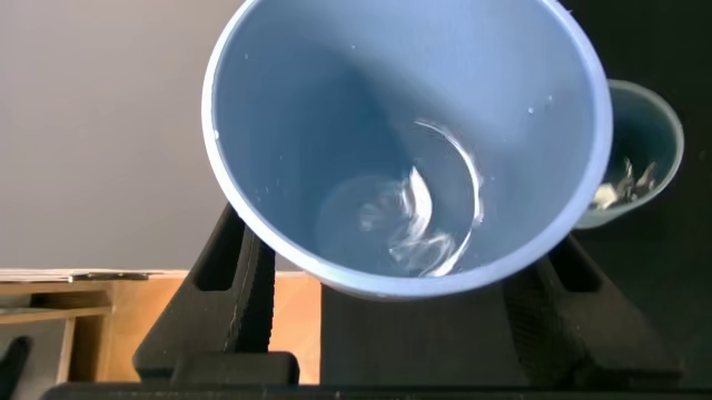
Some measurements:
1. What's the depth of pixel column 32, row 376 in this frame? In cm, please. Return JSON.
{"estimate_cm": 160.7}
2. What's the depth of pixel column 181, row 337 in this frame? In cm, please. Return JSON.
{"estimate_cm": 7.2}
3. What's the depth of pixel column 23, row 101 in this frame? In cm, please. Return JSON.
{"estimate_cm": 26.9}
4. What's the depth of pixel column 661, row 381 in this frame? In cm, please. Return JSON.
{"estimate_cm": 6.5}
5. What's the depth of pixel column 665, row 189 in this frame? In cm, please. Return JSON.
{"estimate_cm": 25.0}
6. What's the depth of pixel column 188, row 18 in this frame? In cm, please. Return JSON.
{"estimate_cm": 28.0}
